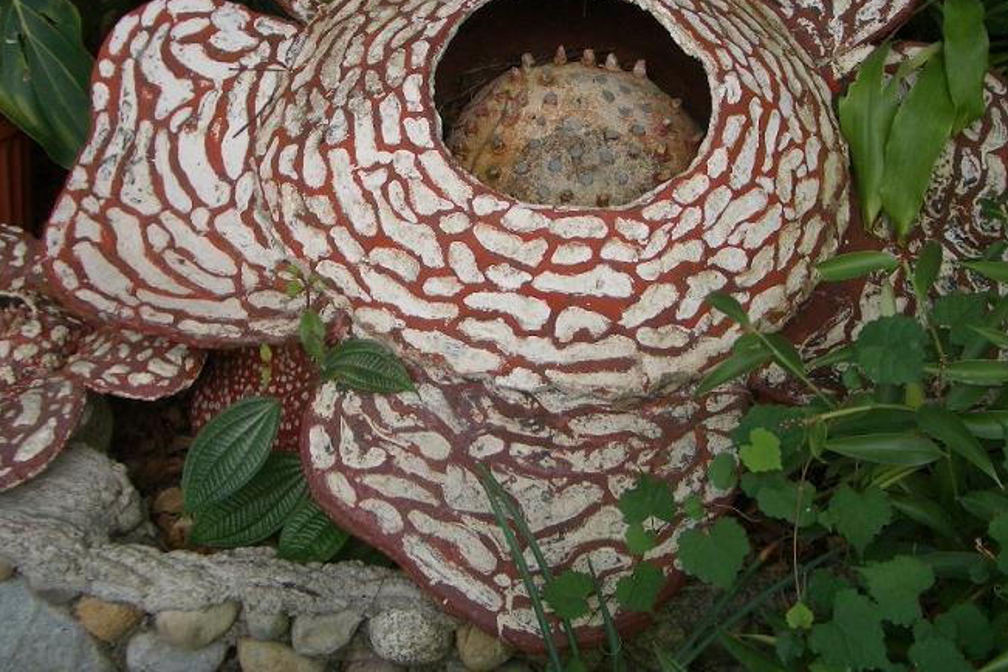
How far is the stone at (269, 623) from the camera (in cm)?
142.5
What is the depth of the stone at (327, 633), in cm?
142.0
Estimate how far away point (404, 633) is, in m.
1.274
